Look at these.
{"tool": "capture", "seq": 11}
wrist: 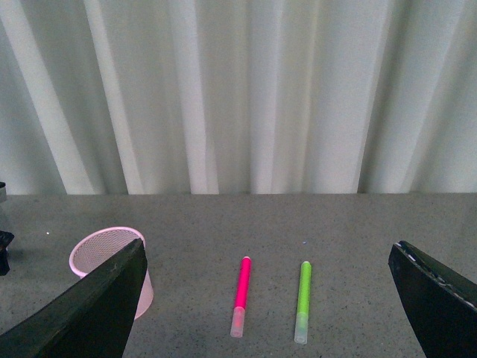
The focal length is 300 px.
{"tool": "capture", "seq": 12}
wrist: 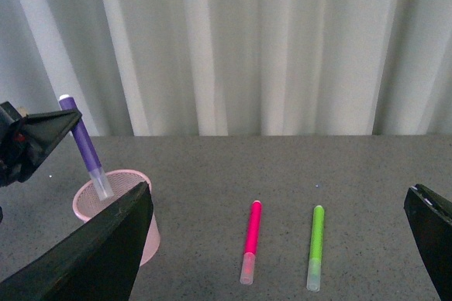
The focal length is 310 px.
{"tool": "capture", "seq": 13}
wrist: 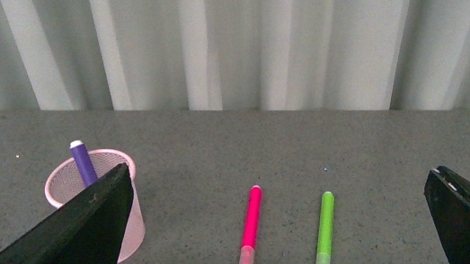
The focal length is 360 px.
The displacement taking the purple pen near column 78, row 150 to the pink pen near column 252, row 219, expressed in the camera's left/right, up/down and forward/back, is 0.163 m right, 0.099 m down and 0.103 m forward.
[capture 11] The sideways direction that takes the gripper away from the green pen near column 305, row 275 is left.
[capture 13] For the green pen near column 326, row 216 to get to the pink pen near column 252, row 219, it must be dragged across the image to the left.
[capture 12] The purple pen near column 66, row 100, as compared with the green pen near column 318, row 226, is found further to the left in the image.
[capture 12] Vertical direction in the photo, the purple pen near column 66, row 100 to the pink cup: down.
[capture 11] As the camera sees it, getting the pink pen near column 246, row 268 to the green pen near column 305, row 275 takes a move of 0.089 m right, 0.007 m down and 0.015 m back.
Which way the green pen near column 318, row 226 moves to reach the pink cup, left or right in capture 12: left.
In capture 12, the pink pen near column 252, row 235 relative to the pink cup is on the right.
